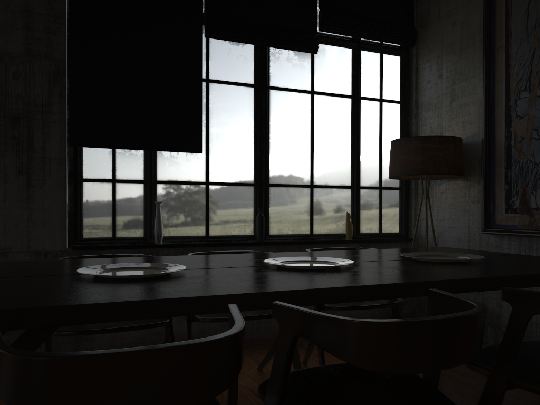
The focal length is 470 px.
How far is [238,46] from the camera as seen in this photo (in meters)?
4.83

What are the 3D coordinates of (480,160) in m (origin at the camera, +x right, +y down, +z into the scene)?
(2.13, -0.58, 4.73)

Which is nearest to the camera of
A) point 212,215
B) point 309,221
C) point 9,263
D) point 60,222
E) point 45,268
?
point 45,268

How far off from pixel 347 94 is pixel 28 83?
10.7 feet

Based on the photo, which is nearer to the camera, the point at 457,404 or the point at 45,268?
the point at 45,268

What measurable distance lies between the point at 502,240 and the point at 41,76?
4463 millimetres

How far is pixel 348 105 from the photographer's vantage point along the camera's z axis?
17.5 ft

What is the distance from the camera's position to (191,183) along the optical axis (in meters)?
4.65

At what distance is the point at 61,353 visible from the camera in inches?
42.0

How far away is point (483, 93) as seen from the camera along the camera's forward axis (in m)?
4.53

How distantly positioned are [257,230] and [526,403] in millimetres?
2739

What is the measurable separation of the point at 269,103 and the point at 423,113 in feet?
6.18

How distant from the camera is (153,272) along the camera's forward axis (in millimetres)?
2376

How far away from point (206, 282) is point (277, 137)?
3202 millimetres

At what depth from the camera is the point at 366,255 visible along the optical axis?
3.36 meters

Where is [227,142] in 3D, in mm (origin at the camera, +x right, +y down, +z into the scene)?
(-436, -775, 4801)

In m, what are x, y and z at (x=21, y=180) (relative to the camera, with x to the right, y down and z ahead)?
(-2.12, -0.32, 4.00)

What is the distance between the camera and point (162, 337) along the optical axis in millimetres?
4472

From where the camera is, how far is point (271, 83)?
16.3 feet

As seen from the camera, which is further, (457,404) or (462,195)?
(462,195)

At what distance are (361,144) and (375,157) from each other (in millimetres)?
239

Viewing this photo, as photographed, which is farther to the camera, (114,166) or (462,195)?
(462,195)

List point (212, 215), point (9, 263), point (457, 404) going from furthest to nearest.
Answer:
1. point (212, 215)
2. point (457, 404)
3. point (9, 263)
